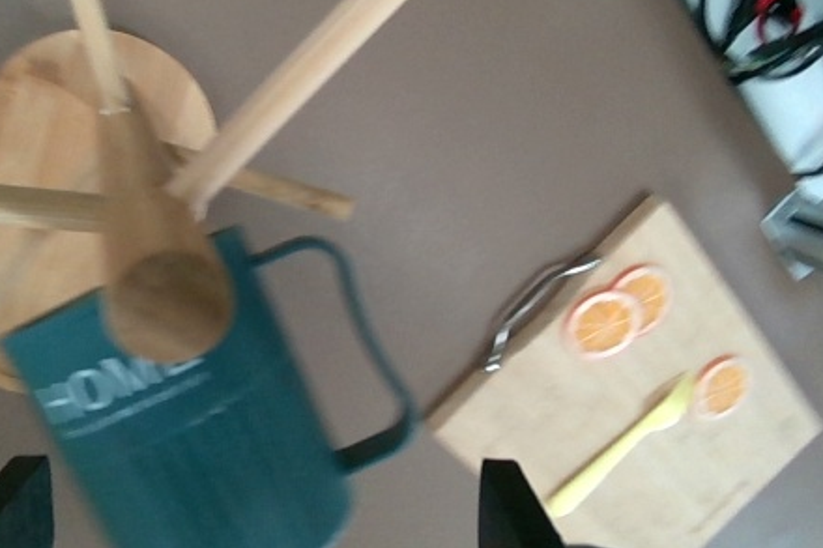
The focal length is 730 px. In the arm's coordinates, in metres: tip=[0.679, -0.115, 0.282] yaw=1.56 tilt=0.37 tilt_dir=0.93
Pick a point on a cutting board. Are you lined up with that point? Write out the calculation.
Cutting board: pixel (552, 406)
Spot straight below the gripper: (236, 427)
Gap right in the image ≈ 0.287 m
Gap up in the image ≈ -0.191 m, ignoring height (the point only appears above the landing spot because of the viewpoint)
Image right, in the arm's axes = (cos(yaw), sin(yaw)) = (cos(1.56), sin(1.56)) = (0.011, 1.000)
Image up, in the arm's axes = (-sin(yaw), cos(yaw)) = (-1.000, 0.011)
Move = gap right × image right + gap up × image up = 0.287 × (0.011, 1.000) + (-0.191) × (-1.000, 0.011) = (0.194, 0.285) m
Goal = tip + move = (0.679, -0.115) + (0.194, 0.285) = (0.873, 0.170) m
Distance to move = √(0.194² + 0.285²) = 0.345 m
Lined up (within 0.02 m)? 0.345 ≥ 0.02, so no
